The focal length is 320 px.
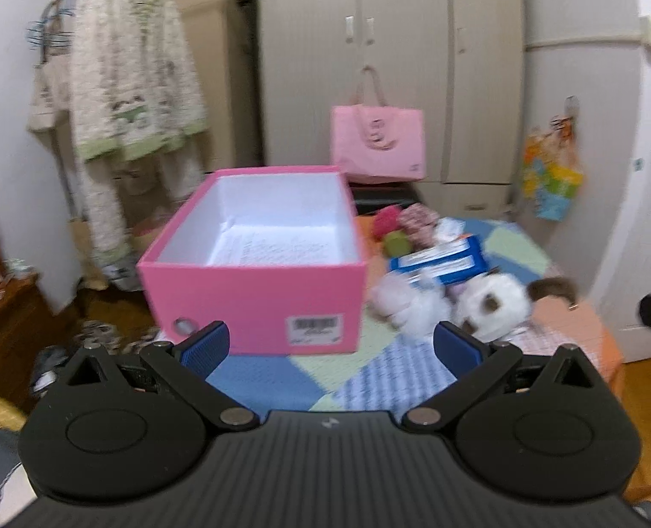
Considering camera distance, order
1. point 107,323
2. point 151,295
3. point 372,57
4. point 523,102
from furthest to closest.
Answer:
point 107,323 > point 523,102 > point 372,57 > point 151,295

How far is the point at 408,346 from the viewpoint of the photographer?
32.2 cm

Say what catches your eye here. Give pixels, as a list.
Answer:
- pink box (256, 259)

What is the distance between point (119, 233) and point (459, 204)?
1.308 meters

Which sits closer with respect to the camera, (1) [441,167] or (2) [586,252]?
(2) [586,252]

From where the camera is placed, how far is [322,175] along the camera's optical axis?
49.2cm

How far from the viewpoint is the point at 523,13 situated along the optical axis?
0.828m

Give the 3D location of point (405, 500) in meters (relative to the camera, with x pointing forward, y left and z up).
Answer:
(0.039, -0.012, -0.037)

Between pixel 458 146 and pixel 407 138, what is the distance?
287mm

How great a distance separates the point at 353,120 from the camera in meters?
1.001

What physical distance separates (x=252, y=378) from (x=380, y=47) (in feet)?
3.633

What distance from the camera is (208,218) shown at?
1.473 ft

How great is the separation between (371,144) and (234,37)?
0.753 m

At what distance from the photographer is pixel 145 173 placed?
119.1 cm

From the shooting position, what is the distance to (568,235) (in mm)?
846

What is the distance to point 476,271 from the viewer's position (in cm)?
34.0

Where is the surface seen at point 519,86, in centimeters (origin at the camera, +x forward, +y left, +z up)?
(97.7, -79.9, 71.8)

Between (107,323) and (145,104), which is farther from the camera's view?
(107,323)
